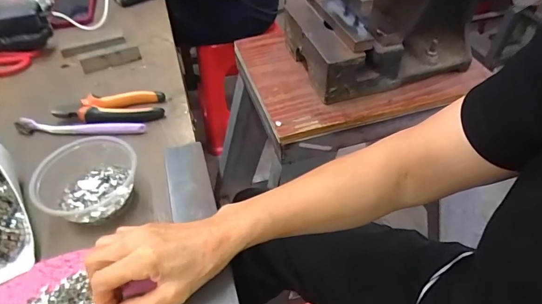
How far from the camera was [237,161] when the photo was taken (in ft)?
3.121

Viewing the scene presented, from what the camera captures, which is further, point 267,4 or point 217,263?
point 267,4

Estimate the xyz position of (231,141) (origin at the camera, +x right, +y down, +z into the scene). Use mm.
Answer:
(-99, -27, 892)

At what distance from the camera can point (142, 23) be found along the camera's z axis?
0.720m

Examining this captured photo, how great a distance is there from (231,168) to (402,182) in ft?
2.108

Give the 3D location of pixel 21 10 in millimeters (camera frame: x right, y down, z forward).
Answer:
(-493, -281, 717)

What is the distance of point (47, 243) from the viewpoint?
15.01 inches

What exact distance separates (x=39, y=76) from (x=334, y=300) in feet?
1.984

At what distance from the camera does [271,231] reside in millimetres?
349

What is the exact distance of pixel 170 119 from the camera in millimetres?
519

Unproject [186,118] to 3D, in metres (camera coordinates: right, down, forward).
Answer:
(-0.122, -0.048, 0.520)

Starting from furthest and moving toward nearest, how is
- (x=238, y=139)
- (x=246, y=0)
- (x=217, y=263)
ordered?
(x=246, y=0) → (x=238, y=139) → (x=217, y=263)

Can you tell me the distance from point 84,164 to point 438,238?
78.3cm

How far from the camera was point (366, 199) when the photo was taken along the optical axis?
0.373 meters

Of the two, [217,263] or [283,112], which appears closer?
[217,263]

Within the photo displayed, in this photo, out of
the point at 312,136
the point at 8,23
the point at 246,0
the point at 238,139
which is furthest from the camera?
the point at 246,0

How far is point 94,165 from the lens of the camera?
1.448ft

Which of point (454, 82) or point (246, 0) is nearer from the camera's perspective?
point (454, 82)

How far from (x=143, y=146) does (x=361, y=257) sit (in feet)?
1.183

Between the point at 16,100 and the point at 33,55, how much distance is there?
11.9cm

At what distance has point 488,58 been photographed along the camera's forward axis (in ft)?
4.756

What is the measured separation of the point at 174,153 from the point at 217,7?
78.6cm

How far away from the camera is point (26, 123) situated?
0.504 m
